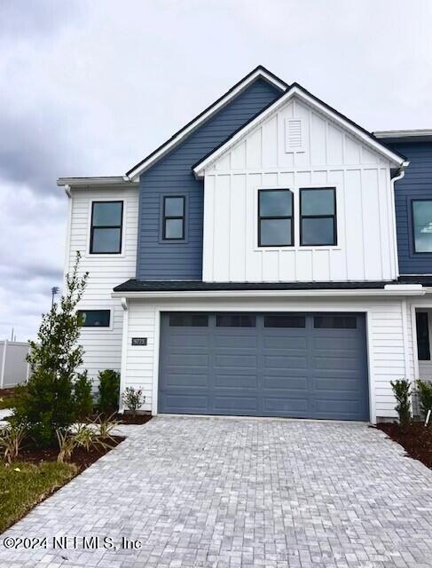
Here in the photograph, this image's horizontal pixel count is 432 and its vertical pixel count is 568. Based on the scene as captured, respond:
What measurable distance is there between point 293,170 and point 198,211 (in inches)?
107

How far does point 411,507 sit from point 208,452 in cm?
308

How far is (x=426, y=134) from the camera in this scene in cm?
1114

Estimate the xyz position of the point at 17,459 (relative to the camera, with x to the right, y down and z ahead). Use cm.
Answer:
(-292, 257, 595)

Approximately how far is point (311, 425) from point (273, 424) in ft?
2.64

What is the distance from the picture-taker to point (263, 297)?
9.48m

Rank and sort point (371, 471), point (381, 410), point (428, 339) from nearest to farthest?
1. point (371, 471)
2. point (381, 410)
3. point (428, 339)

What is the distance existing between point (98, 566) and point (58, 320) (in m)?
4.29

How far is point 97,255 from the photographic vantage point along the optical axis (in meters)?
11.9

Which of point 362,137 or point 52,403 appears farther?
point 362,137

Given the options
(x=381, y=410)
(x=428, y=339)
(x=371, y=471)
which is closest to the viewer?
(x=371, y=471)

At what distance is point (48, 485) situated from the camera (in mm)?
4848

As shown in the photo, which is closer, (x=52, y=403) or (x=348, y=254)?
(x=52, y=403)

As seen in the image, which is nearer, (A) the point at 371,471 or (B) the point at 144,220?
(A) the point at 371,471

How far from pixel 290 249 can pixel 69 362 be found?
5746mm

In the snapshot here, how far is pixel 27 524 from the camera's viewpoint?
3.93m

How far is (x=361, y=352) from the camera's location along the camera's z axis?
923 centimetres

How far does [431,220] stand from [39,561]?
11351 mm

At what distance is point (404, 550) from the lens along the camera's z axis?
3537mm

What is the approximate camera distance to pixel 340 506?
14.7 ft

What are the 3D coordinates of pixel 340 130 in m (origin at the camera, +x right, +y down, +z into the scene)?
(3.13, -3.86, 10.21)

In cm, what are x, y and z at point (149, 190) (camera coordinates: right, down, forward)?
(-188, -264, 1142)

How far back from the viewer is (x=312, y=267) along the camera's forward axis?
9.81m
